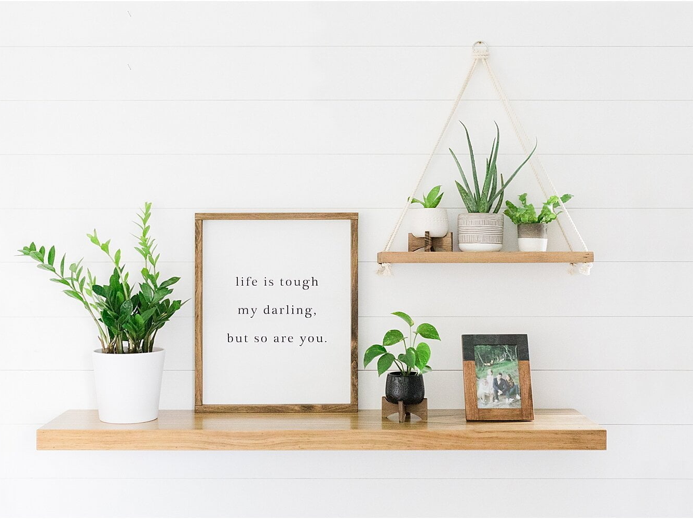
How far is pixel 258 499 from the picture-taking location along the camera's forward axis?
130 cm

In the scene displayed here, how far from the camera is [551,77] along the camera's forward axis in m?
1.31

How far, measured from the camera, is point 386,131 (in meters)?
1.30

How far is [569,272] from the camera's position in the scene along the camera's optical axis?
1.32m

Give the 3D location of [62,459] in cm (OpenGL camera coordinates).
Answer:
(-60, -42, -129)

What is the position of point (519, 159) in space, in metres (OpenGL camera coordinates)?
(0.37, 0.21, -1.32)

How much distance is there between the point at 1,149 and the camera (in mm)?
1276

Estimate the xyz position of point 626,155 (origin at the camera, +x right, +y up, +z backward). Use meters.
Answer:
(0.59, 0.22, -1.32)

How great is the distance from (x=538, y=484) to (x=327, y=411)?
1.57ft

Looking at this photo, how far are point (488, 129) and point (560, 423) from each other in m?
0.61

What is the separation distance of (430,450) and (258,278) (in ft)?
1.60

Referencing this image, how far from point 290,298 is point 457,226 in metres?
0.38

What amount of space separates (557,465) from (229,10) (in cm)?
119

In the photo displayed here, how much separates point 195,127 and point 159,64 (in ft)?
0.50

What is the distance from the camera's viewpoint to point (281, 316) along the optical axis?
4.25 ft

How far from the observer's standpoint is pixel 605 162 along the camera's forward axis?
4.32ft

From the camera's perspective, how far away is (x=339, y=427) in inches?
45.9

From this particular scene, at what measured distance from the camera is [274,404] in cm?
128
